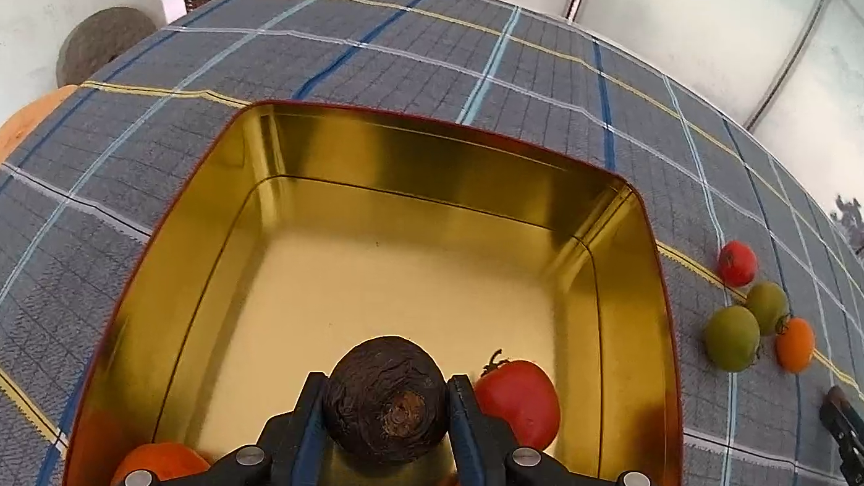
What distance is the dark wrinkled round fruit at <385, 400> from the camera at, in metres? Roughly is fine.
Around 0.10m.
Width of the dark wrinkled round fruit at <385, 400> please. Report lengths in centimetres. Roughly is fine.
Around 4cm.
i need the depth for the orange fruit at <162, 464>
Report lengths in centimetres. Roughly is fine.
Around 9cm.
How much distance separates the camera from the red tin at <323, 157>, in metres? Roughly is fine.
Around 0.16m.
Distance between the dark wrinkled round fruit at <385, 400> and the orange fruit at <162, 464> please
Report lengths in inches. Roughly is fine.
Around 3in.
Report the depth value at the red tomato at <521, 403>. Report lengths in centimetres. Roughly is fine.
Around 11cm.
